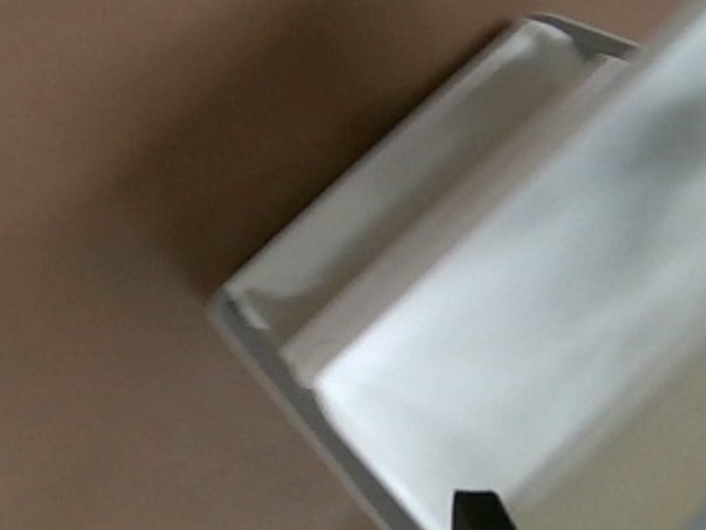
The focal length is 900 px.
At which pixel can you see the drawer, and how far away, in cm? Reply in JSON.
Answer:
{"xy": [612, 327], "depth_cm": 46.7}

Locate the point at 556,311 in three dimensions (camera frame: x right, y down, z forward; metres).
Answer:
(0.098, 0.021, 0.457)

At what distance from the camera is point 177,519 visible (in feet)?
2.024

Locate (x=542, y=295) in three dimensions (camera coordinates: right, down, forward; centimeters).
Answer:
(9.0, 1.3, 45.1)

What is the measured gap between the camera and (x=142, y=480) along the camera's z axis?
579 millimetres

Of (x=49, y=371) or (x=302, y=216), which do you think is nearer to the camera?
(x=49, y=371)

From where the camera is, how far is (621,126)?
0.416 metres

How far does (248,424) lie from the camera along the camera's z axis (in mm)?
611

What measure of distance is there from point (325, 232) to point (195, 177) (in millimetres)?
89

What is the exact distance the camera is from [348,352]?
44.5 cm

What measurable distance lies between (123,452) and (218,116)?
0.734 ft

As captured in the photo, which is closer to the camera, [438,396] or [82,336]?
[438,396]

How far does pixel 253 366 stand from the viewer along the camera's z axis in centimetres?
49.4

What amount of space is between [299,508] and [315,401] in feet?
0.832

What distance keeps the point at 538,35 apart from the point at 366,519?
40.7cm

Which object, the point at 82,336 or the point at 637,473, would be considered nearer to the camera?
the point at 637,473

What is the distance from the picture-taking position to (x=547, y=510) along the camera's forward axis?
42.8 centimetres

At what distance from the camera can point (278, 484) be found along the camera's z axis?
0.661 metres
